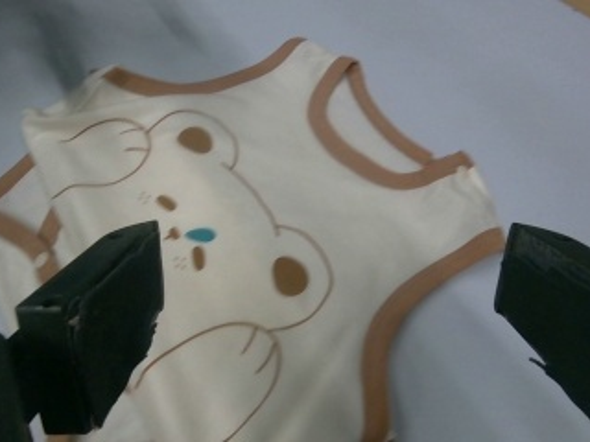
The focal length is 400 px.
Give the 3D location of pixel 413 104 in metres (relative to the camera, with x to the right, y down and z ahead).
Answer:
(0.084, -0.083, 0.285)

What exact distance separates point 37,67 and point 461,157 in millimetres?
313

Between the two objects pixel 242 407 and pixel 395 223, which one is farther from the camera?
pixel 395 223

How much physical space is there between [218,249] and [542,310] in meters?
0.169

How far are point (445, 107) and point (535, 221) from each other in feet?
0.326

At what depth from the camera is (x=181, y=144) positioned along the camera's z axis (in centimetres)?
26.0

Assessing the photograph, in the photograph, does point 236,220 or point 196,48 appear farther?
point 196,48

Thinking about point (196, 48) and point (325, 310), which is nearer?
point (325, 310)

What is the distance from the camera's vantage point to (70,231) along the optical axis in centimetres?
22.2

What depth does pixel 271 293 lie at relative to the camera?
0.210 m

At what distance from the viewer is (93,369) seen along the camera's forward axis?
2.55 inches

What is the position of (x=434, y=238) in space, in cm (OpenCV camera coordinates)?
(7.9, 1.0, 22.9)

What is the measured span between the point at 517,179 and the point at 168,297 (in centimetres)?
22.0

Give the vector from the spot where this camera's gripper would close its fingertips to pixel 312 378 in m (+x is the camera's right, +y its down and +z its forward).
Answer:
(0.001, 0.066, 0.077)

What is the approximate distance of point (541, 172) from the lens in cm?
25.6

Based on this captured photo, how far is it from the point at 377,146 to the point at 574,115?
0.480 ft

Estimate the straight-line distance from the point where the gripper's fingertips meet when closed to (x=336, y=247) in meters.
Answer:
0.113

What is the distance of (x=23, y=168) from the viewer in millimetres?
245

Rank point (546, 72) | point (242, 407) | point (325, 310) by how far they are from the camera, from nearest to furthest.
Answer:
point (242, 407) < point (325, 310) < point (546, 72)

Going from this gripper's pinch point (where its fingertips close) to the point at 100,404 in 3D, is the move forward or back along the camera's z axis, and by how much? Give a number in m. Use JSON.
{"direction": "back", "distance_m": 0.046}

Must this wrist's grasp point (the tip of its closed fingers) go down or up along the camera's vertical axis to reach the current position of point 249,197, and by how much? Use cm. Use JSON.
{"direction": "up", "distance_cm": 2.2}

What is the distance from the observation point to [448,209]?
0.240 meters

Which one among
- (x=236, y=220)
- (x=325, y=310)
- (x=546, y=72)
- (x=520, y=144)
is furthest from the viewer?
(x=546, y=72)

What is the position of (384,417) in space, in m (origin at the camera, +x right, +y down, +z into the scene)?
(0.040, 0.089, 0.180)

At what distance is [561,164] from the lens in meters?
0.259

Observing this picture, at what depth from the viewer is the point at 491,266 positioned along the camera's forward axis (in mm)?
221

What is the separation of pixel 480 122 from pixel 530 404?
0.179m
